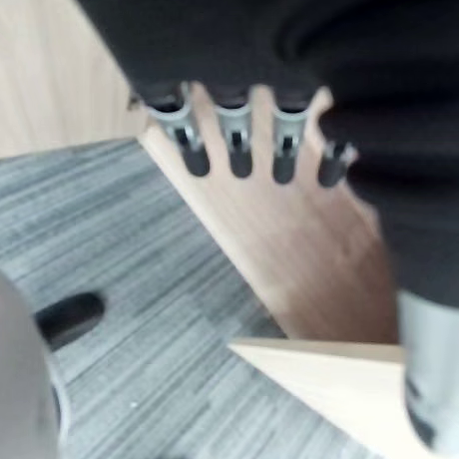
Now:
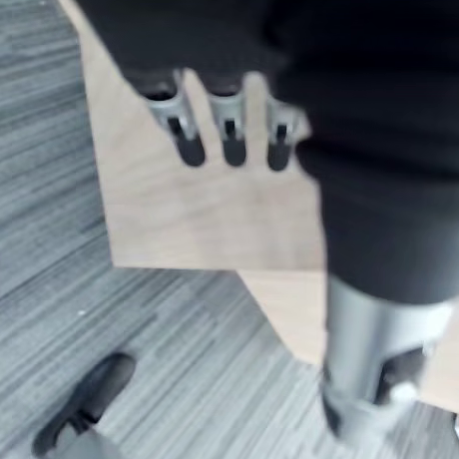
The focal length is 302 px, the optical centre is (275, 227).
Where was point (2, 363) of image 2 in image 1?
out of view
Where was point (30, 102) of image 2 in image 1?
[90, 197]
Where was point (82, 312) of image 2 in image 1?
[134, 404]
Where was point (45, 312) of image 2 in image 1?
[98, 407]
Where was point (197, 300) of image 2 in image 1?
[252, 382]
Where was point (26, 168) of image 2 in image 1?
[84, 259]
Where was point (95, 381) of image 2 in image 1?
out of view
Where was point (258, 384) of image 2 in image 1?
out of view
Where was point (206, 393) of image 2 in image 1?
out of view
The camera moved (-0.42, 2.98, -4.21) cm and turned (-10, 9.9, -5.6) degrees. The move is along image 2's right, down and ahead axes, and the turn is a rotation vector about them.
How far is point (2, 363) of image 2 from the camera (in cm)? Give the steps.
In image 1: out of view, so can't triangulate
Depth by eye ≈ 47.6 cm
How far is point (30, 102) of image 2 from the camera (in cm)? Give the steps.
In image 1: (90, 197)
Lens distortion: small
Corrected for the turn = (90, 197) rotated by (10, -9.9, 5.6) degrees = (6, 110)
Shift in x = 6 - 30 = -24 px
Pixels from centre = 6 - 275 = -269 px
Depth = (focal length × move right - pixels from centre × move ahead) / shift = (302 × (-0.42) - (-269) × (-4.21)) / (-24) = (-126.84 - 1132.49) / (-24) = -1259.33 / (-24) = 52.5 cm
